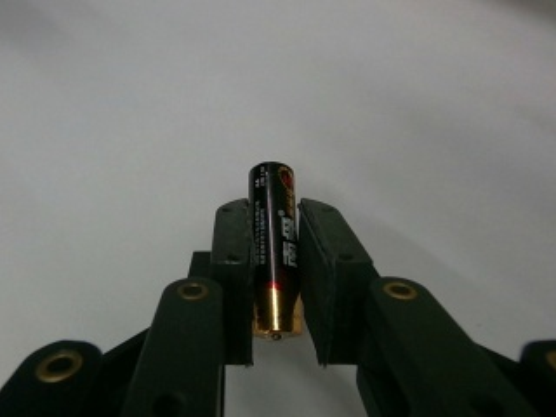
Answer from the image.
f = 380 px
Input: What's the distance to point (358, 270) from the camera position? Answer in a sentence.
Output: Its depth is about 7.3 centimeters.
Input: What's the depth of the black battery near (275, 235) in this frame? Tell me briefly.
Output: Maybe 9.0 centimeters.
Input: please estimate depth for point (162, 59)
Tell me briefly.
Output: 17.2 centimeters from the camera.
